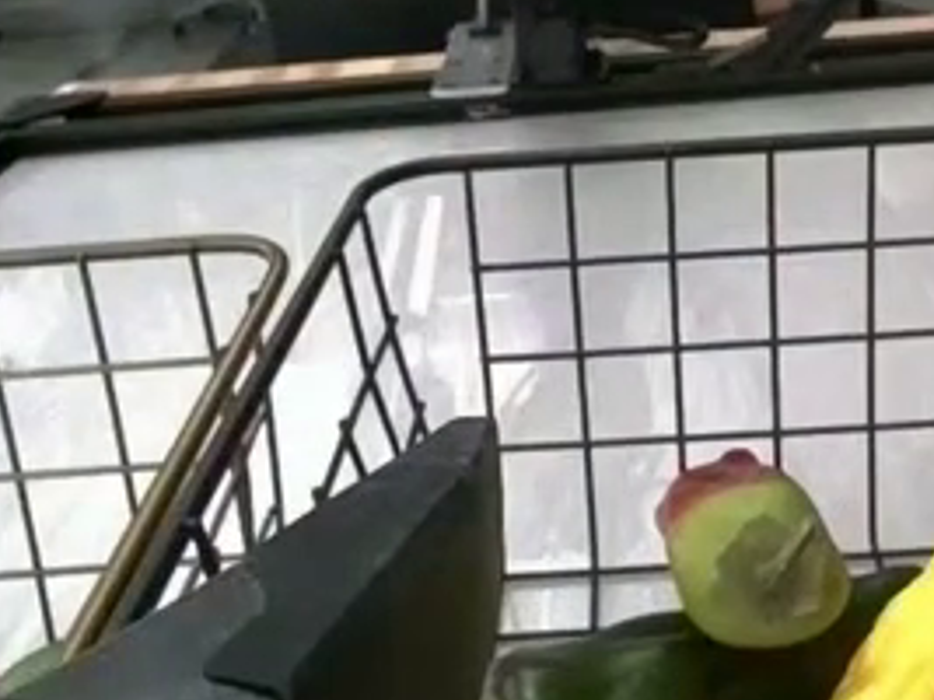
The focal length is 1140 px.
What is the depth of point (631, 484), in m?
0.39
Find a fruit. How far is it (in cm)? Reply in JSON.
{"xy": [757, 568], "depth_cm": 24.0}
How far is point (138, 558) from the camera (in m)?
0.17
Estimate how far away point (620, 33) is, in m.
0.84
